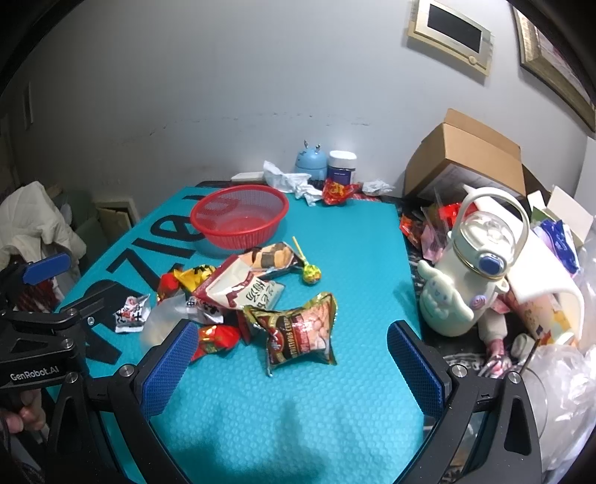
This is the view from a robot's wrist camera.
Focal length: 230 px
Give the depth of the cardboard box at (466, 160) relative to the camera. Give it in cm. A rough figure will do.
About 30 cm from the camera.
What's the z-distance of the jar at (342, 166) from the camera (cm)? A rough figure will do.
About 52 cm from the camera.
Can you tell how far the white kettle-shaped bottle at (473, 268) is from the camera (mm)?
Roughly 185 mm from the viewpoint.
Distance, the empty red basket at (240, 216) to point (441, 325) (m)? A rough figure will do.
Roughly 0.42 m.
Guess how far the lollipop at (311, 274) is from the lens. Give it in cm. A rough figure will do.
Close to 32 cm.
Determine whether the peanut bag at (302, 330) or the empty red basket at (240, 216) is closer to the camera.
The peanut bag sits closer.
